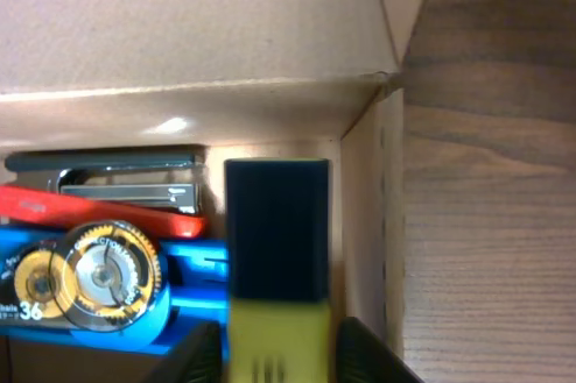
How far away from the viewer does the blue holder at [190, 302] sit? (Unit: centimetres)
17 cm.
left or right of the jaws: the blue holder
Going by the photo, left.
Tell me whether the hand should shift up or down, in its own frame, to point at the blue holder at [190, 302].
It's down.
